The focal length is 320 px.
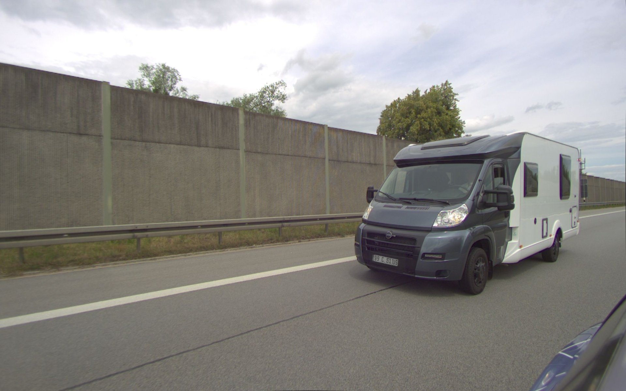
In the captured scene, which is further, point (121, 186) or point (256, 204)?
point (256, 204)

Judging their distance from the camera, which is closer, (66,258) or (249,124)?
(66,258)

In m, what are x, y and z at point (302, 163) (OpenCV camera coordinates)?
(-0.26, -1.06, 12.82)

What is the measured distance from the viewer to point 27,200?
752cm

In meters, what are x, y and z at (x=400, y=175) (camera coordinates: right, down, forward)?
(1.87, -0.33, 6.59)

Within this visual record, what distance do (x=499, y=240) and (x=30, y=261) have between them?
8.45 meters

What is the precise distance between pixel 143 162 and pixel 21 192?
2.69m

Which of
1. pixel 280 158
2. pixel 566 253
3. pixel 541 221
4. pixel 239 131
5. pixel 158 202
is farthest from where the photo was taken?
pixel 280 158

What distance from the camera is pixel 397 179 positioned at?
632 centimetres

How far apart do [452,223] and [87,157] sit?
863 cm

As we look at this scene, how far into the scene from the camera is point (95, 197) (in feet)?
27.4

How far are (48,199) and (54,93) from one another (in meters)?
2.48

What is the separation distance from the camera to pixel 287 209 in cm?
1226

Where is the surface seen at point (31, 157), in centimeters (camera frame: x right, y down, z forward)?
(-648, -77, 757)

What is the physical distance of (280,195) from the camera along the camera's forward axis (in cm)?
1211

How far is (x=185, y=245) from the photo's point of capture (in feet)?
26.6

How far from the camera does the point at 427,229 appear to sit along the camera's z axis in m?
4.93

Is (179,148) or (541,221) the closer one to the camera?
(541,221)

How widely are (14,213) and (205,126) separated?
5146 mm

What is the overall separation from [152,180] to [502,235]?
28.5 feet

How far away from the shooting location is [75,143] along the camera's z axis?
26.7 feet

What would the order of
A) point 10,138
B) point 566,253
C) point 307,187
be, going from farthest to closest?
point 307,187
point 566,253
point 10,138

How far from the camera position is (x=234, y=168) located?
35.9 feet
